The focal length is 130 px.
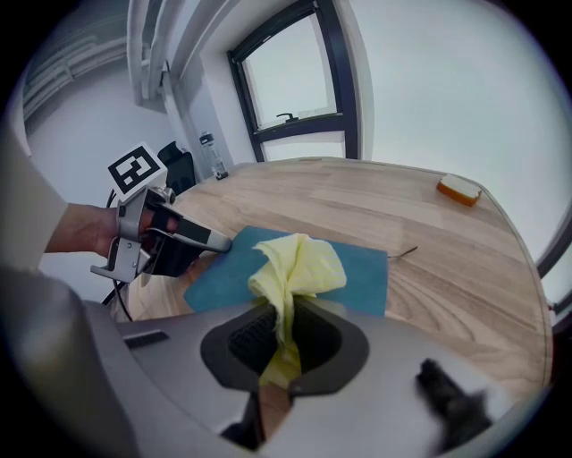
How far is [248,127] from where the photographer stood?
105.7 cm

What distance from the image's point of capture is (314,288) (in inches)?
3.98

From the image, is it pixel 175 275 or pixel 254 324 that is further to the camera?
pixel 175 275

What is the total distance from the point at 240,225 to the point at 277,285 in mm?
185

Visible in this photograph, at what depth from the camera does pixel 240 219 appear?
0.887 feet

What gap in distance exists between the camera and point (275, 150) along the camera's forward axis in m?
1.134

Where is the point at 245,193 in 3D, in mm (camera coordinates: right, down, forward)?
(-130, -108, 388)

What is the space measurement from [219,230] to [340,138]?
0.878m

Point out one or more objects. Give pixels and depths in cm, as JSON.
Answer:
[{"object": "yellow cloth", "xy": [300, 264], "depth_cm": 10.7}]

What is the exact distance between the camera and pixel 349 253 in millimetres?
140

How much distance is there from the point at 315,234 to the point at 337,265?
0.274ft

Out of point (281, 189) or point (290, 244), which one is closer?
point (290, 244)

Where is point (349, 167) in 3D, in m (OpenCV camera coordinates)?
(0.197, -0.198, 0.389)

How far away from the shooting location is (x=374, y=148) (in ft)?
2.148

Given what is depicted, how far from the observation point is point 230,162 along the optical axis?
1.112 meters

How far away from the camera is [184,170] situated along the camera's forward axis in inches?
45.52

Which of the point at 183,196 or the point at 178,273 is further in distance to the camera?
the point at 183,196

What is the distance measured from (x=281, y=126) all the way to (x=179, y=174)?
3.879ft
